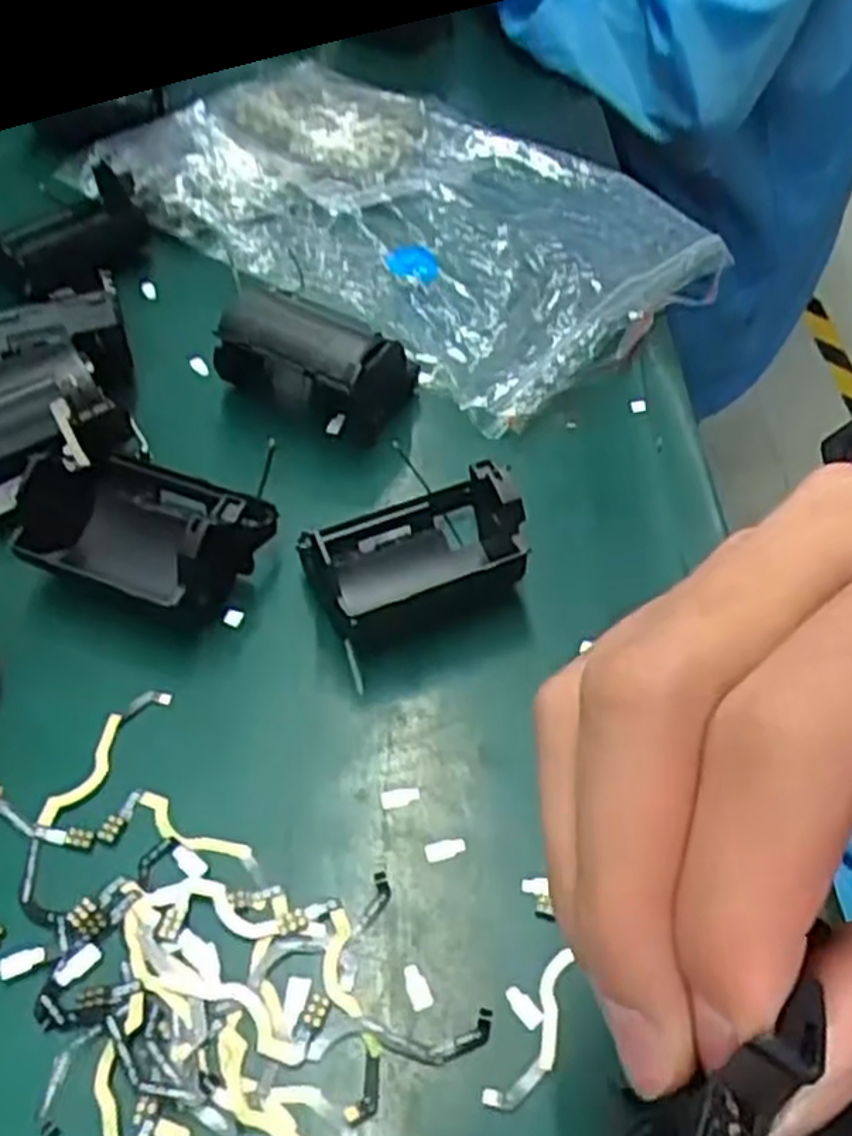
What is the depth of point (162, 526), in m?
0.30
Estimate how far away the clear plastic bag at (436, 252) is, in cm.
46.5
